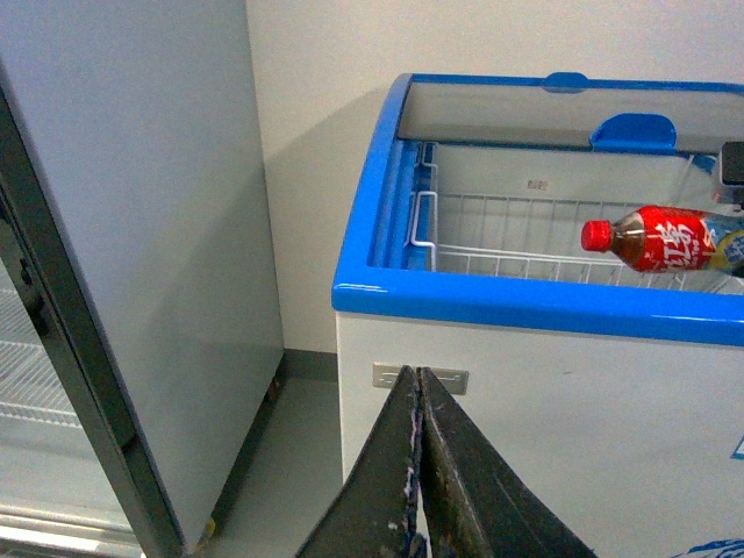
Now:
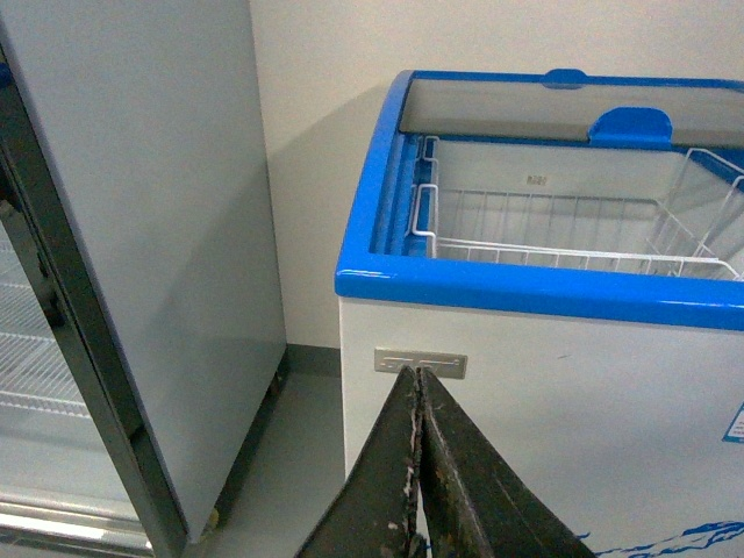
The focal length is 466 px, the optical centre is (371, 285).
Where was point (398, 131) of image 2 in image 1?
[396, 138]
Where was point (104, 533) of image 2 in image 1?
[98, 544]
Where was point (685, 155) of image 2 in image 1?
[688, 159]
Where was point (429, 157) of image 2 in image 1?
[428, 162]
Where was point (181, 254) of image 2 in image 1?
[176, 260]
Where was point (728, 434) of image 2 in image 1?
[737, 451]
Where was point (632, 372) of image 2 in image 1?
[638, 388]
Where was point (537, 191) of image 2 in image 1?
[538, 195]
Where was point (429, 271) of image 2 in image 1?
[428, 285]
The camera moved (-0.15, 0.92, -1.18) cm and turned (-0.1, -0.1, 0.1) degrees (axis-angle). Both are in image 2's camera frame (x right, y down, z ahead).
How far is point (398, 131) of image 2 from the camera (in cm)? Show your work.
In image 1: (396, 138)
Lens distortion: small
With the camera's turn undone = (396, 138) rotated by (0.1, 0.1, -0.1) degrees = (397, 137)
Shift in y = 137 - 131 = 6 px, too small to triangulate
Depth ≈ 51.1 cm
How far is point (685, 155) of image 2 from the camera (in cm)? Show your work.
In image 1: (688, 159)
Lens distortion: small
With the camera's turn undone = (688, 159) rotated by (0.1, 0.1, -0.1) degrees = (689, 157)
Shift in x = 689 - 685 = 4 px, too small to triangulate
Depth ≈ 74.3 cm
